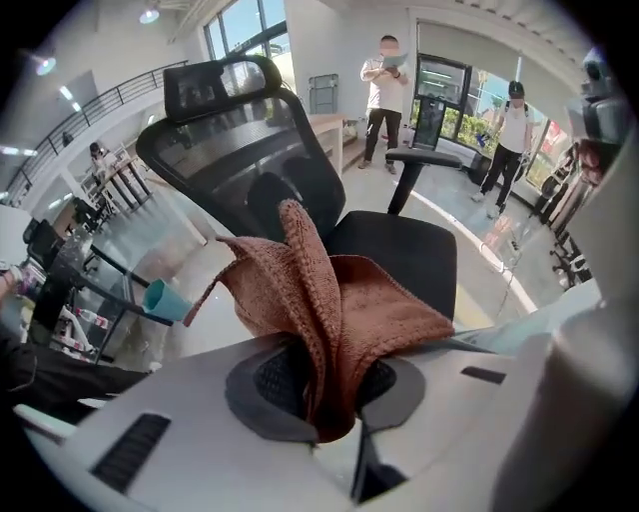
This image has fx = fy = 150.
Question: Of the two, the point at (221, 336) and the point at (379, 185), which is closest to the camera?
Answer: the point at (221, 336)

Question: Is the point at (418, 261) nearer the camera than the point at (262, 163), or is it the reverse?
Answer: the point at (262, 163)

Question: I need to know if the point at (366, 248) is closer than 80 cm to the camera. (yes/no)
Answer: yes

